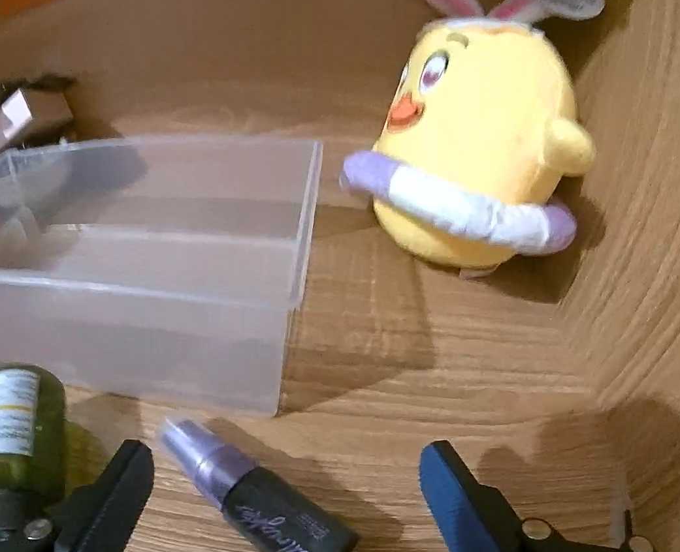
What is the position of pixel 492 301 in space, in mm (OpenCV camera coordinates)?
(106, 14, 265)

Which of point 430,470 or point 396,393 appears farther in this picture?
point 396,393

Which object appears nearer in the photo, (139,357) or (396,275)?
(139,357)

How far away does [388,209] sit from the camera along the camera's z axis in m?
0.254

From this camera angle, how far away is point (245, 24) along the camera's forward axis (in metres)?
0.294

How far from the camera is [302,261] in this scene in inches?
5.62

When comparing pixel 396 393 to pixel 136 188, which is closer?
pixel 396 393

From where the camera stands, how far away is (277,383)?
0.156m

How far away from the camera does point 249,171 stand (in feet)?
0.856

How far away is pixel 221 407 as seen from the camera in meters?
0.169

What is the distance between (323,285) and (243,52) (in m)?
0.222

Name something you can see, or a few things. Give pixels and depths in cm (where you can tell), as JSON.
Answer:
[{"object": "clear bin", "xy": [108, 276]}, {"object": "dark green bottle", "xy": [17, 432], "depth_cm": 10.3}, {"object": "yellow plush chick", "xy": [481, 165], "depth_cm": 20.6}, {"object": "purple spray bottle", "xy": [265, 504], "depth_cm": 11.5}]

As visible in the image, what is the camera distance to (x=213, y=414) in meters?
0.169

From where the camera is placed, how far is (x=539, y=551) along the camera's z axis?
58 millimetres

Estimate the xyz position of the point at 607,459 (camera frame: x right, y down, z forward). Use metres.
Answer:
(0.152, 0.090, 0.170)

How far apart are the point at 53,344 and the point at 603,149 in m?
0.335

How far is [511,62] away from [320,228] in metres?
0.187

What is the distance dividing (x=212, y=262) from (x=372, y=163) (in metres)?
0.121
